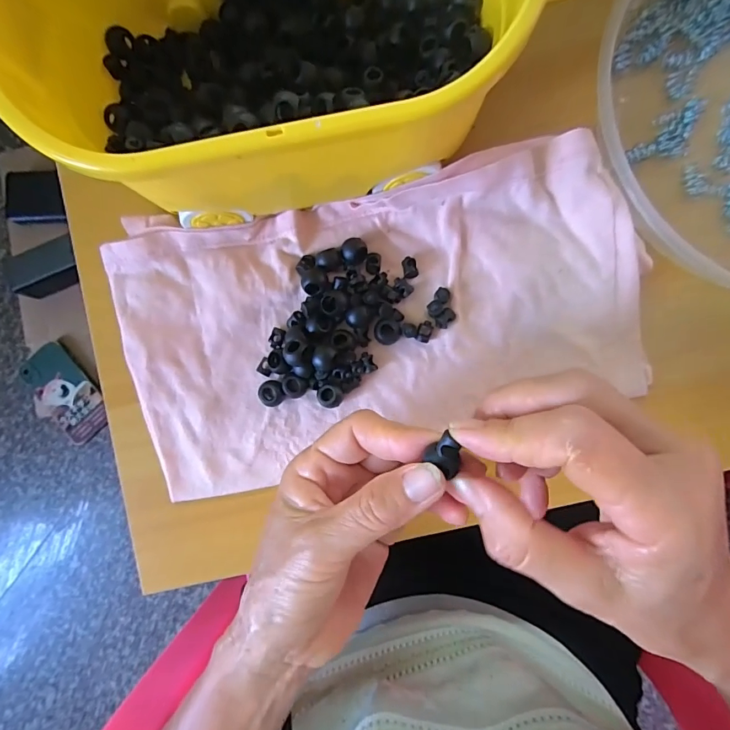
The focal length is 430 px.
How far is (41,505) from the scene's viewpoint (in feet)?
2.787

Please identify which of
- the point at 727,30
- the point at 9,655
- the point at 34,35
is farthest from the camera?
the point at 9,655

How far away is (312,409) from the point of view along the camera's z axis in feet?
0.851

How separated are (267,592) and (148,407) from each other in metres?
0.140

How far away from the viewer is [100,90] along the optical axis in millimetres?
238

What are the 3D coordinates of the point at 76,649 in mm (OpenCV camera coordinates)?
(-560, 551, 829)

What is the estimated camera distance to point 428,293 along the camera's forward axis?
0.839 ft

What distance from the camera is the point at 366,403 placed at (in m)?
0.258

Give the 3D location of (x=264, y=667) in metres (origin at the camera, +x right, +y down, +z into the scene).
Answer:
(-0.044, 0.132, 0.187)

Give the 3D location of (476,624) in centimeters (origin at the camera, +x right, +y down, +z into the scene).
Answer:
(8.0, 18.6, 30.7)

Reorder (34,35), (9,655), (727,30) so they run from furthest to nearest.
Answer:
(9,655), (727,30), (34,35)

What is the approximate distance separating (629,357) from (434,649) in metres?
0.233

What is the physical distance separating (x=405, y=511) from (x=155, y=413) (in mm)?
174

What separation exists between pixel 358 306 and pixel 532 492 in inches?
5.26

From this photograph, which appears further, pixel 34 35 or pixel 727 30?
pixel 727 30

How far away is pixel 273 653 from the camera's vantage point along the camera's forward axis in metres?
0.183

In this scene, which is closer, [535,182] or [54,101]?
[54,101]

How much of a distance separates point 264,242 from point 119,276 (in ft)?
0.300

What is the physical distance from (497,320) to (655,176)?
0.127 metres

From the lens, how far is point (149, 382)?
25.8cm

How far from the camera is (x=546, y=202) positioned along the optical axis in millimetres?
250

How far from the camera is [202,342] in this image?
261 millimetres
